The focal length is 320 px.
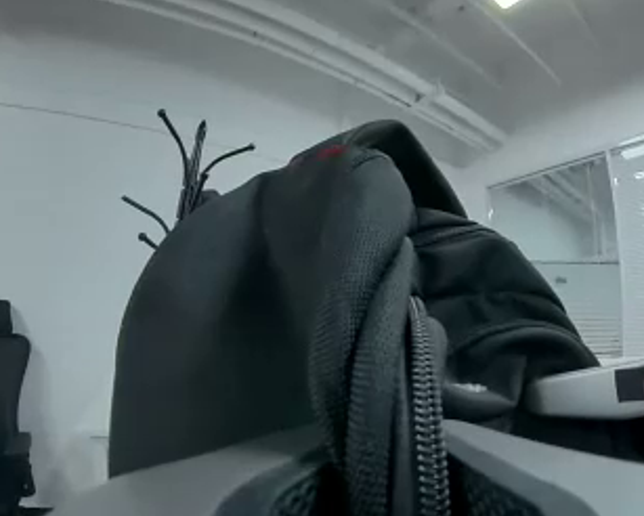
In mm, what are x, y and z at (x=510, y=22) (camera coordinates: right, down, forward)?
(1427, -1951, 1912)

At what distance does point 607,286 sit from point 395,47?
2.571 metres

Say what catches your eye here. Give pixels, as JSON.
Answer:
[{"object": "padded strap", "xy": [380, 359]}]

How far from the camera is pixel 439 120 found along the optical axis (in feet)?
7.249

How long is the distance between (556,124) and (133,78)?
2.982m

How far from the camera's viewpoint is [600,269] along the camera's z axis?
1776mm

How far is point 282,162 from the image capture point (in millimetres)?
2056

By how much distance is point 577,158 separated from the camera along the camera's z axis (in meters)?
1.801

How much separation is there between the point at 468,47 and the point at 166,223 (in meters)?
2.813

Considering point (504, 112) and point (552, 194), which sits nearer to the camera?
point (552, 194)

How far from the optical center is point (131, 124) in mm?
1665

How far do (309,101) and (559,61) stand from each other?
210.4cm

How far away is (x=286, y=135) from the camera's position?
2088 mm

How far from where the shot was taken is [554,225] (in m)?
2.110

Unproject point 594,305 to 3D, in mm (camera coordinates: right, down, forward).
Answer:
(2009, 358, 1800)

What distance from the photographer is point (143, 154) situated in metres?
1.686

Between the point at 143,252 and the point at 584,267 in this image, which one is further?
the point at 584,267

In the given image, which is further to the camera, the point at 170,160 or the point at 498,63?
the point at 498,63
